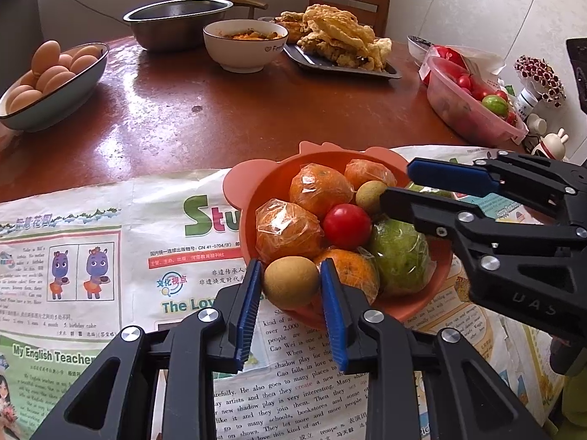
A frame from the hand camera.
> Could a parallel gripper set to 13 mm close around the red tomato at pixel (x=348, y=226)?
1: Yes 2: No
2
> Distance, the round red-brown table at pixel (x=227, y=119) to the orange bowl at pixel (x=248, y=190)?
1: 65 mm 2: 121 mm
2
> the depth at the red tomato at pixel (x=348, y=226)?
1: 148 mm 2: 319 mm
1
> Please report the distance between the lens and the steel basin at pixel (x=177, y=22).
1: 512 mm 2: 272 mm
2
